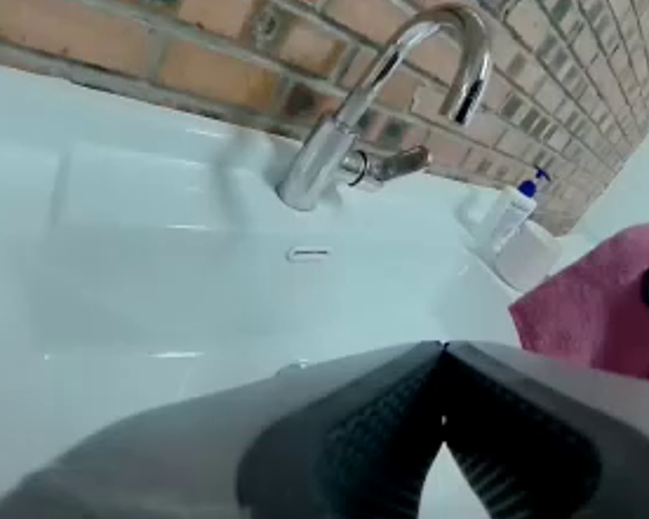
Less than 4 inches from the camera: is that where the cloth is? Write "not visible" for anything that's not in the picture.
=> Nope
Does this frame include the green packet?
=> Nope
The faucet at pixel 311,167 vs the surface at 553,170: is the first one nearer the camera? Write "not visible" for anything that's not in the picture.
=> Yep
